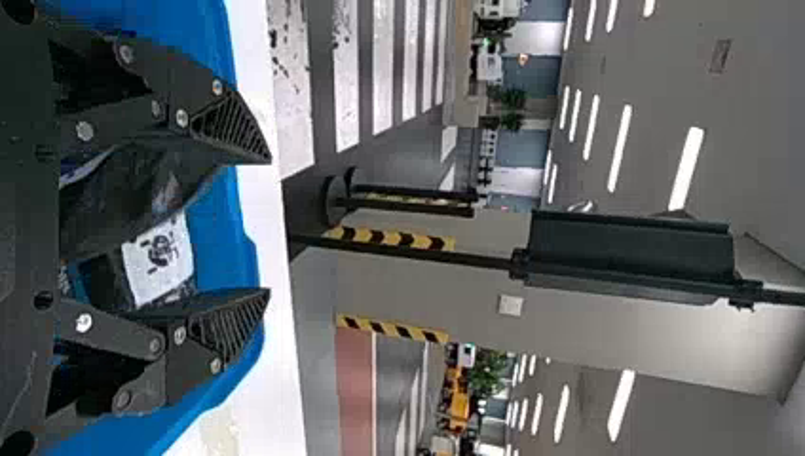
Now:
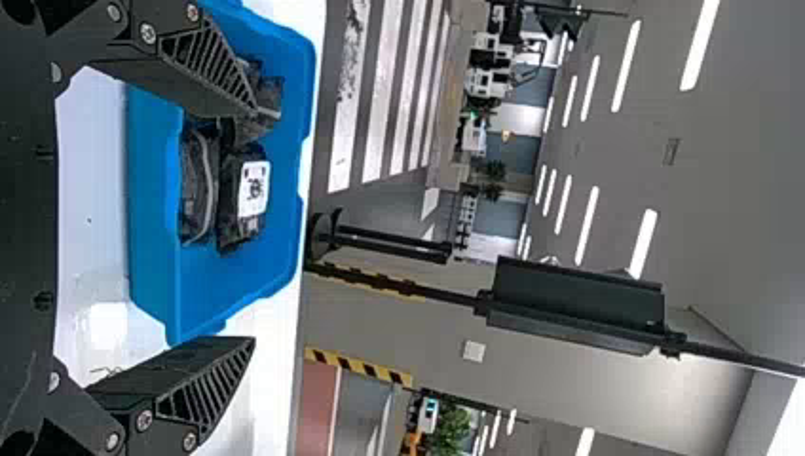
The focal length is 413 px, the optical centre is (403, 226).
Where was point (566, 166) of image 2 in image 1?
[592, 85]
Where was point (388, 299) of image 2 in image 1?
[413, 265]
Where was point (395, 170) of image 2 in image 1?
[408, 113]
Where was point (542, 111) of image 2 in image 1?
[561, 25]
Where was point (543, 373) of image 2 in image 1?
[587, 322]
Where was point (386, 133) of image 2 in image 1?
[393, 75]
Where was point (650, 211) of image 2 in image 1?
[695, 130]
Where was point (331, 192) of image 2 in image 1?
[340, 151]
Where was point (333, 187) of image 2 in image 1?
[342, 145]
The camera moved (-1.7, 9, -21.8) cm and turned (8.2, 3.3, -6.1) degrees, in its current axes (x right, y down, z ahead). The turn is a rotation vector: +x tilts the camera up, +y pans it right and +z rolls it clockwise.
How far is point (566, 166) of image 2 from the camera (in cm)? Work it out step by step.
Match in image 1: (592, 85)
Lens distortion: small
Without the rotation = (592, 85) rotated by (-8.2, -3.3, 6.1) degrees = (568, 169)
Shift in y = 169 - 166 = 3 px, too small to triangulate
Depth ≈ 862.9 cm
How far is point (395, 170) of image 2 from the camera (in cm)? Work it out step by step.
Match in image 1: (408, 113)
Lens distortion: small
Without the rotation = (408, 113) rotated by (-8.2, -3.3, 6.1) degrees = (393, 174)
Shift in y = 174 - 170 = 4 px, too small to triangulate
Depth ≈ 466.2 cm
